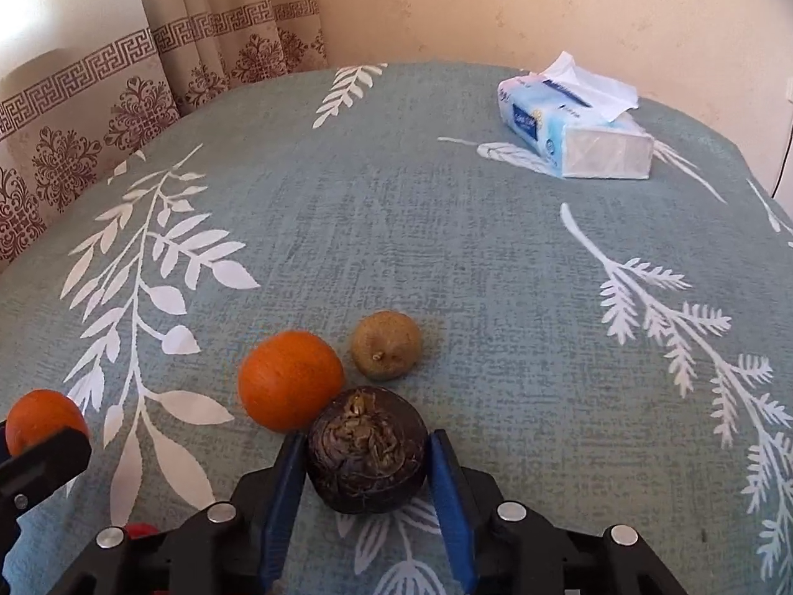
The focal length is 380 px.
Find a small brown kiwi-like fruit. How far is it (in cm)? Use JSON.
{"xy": [386, 344], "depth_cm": 14.1}
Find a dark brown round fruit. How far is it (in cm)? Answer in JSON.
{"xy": [365, 459], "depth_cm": 10.6}
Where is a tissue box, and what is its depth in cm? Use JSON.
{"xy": [575, 124], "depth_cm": 19.8}
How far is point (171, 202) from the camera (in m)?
0.28
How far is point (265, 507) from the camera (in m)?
0.08
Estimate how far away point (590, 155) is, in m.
0.21
